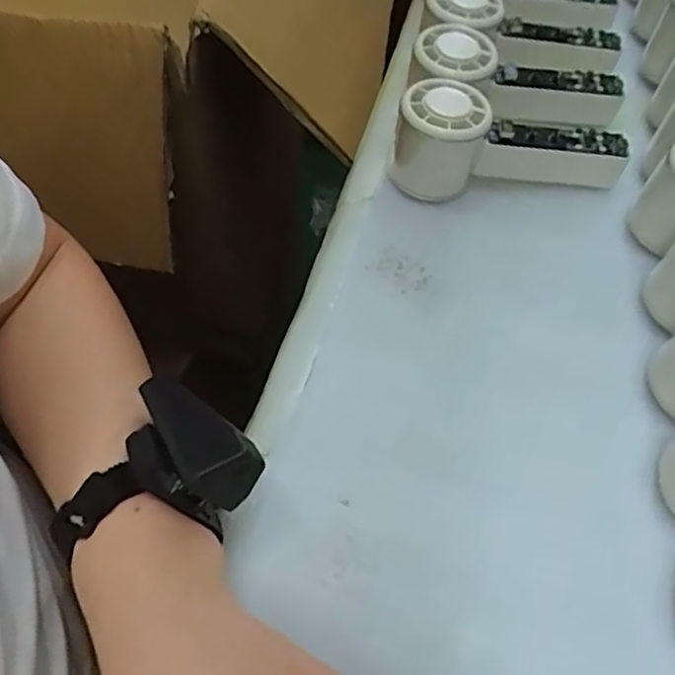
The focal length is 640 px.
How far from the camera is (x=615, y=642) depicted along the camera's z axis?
27.9 centimetres

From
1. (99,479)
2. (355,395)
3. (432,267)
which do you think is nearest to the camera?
(99,479)

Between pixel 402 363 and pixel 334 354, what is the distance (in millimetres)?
40

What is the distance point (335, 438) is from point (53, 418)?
139 mm

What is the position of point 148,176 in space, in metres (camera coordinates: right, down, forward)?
(-0.132, -0.113, 0.444)

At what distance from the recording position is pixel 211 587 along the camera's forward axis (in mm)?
255

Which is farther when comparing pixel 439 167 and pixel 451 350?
pixel 439 167

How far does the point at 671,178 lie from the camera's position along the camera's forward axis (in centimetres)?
37.1

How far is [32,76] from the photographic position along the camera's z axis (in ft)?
1.38

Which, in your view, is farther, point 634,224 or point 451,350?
point 634,224

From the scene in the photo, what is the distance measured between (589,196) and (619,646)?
0.911 ft

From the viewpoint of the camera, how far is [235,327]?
0.46 m

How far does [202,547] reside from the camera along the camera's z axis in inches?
10.69

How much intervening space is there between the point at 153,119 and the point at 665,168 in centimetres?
32.1

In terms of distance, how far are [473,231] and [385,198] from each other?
0.212ft

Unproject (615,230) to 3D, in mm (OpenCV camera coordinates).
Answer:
(179, -69, 409)

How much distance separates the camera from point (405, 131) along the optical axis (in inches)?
15.77

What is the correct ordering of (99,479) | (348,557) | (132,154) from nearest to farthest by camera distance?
1. (99,479)
2. (348,557)
3. (132,154)

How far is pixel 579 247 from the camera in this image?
1.322ft

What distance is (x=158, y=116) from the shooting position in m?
0.42

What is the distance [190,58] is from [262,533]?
11.89 inches

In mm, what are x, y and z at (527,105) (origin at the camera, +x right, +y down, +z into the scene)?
(134, -164, 450)
